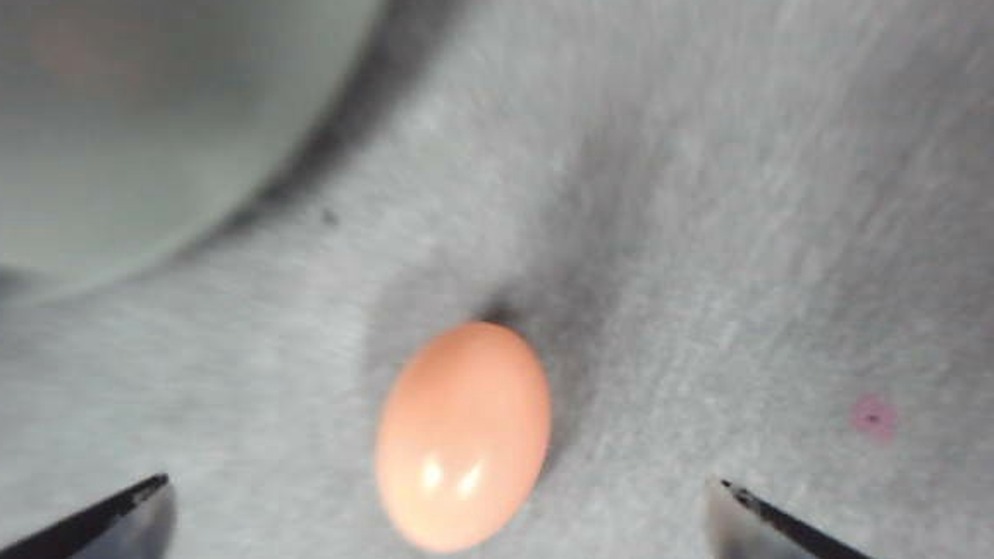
(1) What gripper opening do I need for the egg (cm)? Leave out the unit.
Solution: 4.2
(2) Depth to the egg, please. I need it in cm. Leave out the unit.
Solution: 18.7
